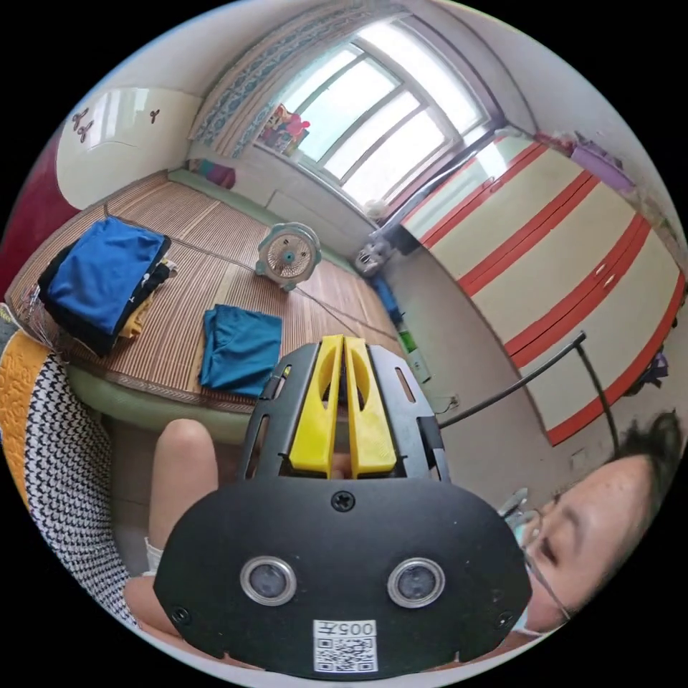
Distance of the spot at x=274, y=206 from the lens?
About 1.5 meters

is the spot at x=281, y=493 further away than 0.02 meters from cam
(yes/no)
Yes

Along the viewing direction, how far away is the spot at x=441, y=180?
About 1.3 meters

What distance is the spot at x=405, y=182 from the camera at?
About 1.8 meters

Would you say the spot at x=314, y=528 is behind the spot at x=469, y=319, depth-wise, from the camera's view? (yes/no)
No

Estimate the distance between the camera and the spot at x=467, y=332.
About 1.4 meters

